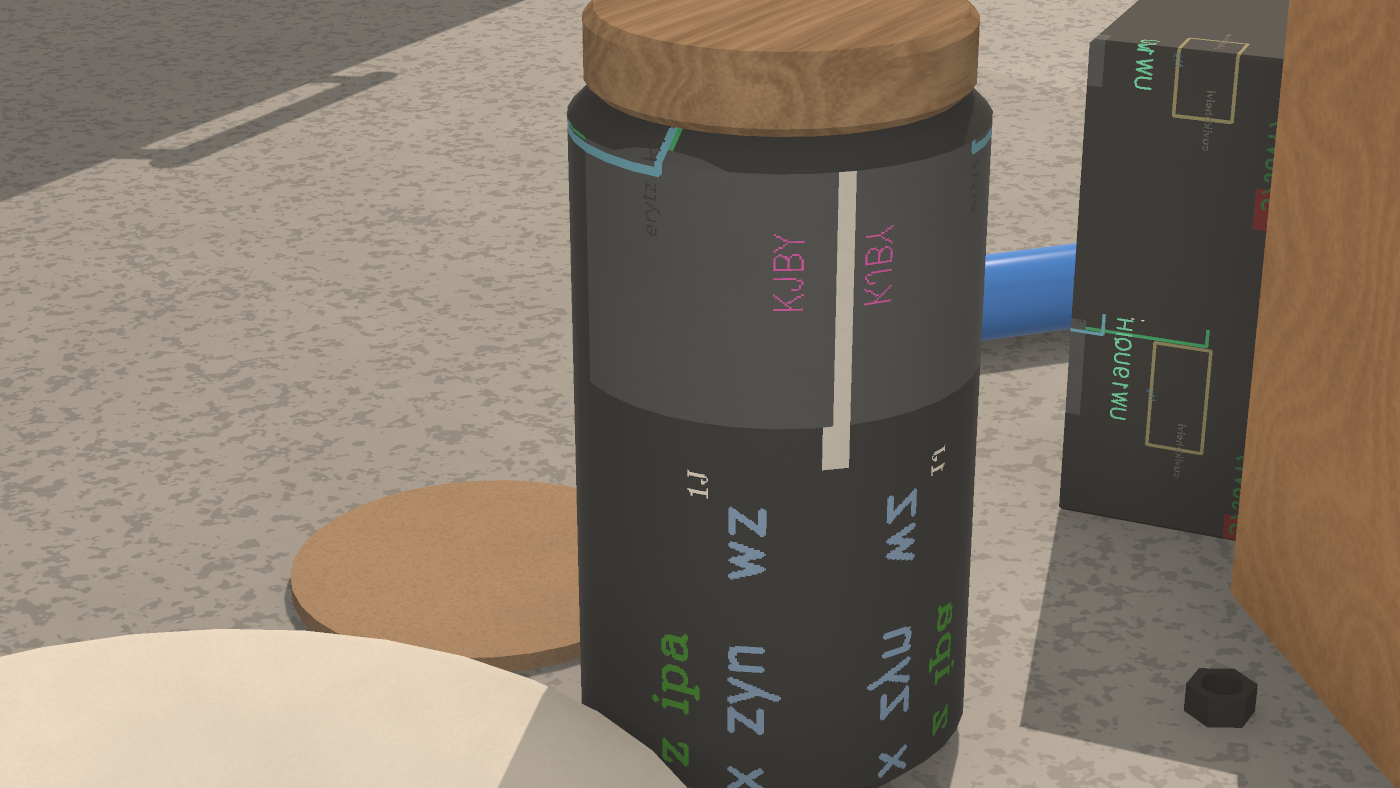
closest between the spot at pixel <929, 481> and the coaster at <451, 572> = The spot at pixel <929, 481>
distance the spot at pixel <986, 406> to the coaster at <451, 572> = 0.171m
camera depth of the nut at <1220, 697> = 0.480m
viewer distance to the spot at pixel <1392, 581> = 0.455m
more distant: the jar at <777, 379> or the spot at pixel <566, 297> = The spot at pixel <566, 297>
spatial distance the jar at <777, 379> to the spot at pixel <619, 122> = 0.053m
viewer distance to the spot at pixel <1147, 445> = 0.559m
